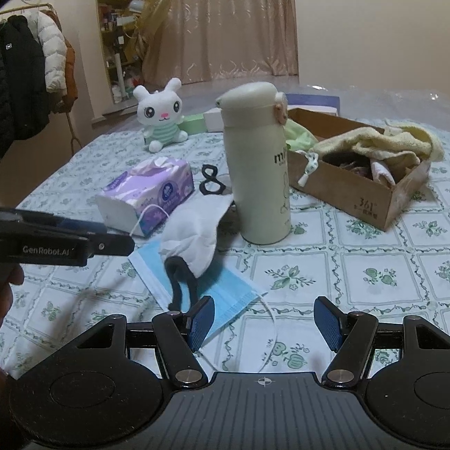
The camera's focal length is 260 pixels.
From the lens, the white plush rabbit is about 549 millimeters away.
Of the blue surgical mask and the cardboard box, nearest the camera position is the blue surgical mask.
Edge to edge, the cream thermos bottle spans 62 millimeters.
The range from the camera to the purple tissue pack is 324 millimeters.
